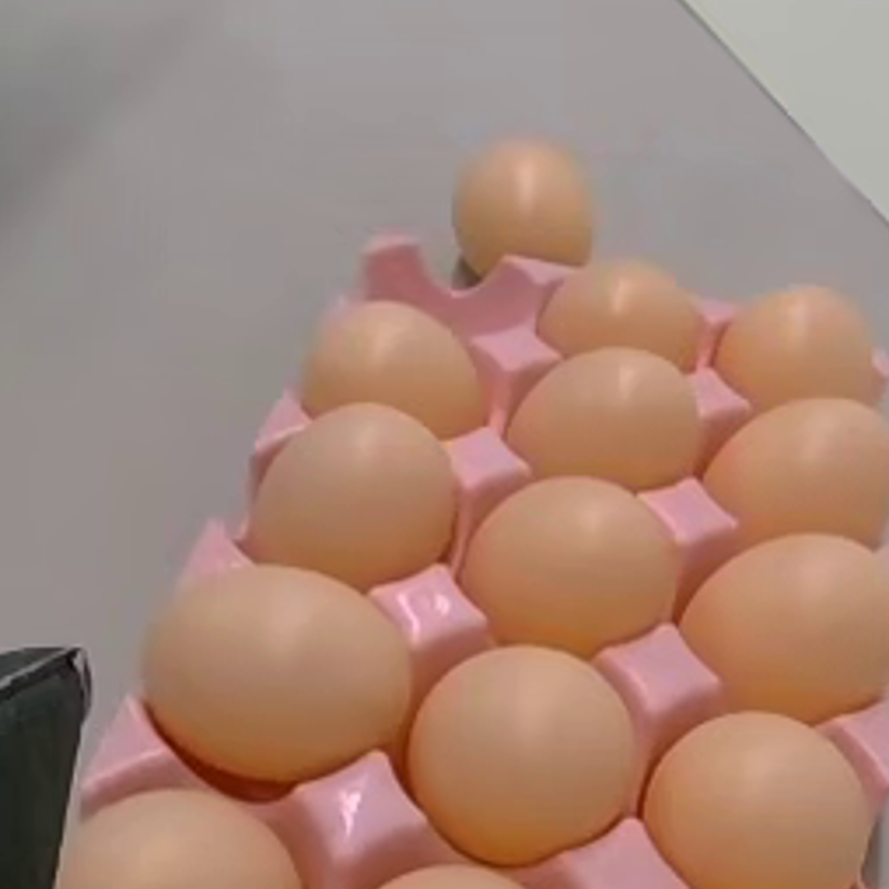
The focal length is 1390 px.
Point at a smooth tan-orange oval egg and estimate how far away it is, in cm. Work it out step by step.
Pixel: (278, 673)
Edge pixels: (145, 673), (411, 673)
Size in pixels = 411 - 145 = 266 px
True size ≈ 4.7 cm
Depth = focal length * true size / size in pixels = 1390 * 4.7 / 266 = 24.6 cm
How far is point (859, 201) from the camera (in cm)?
46.3
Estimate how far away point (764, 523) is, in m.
0.295
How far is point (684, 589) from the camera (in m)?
0.285
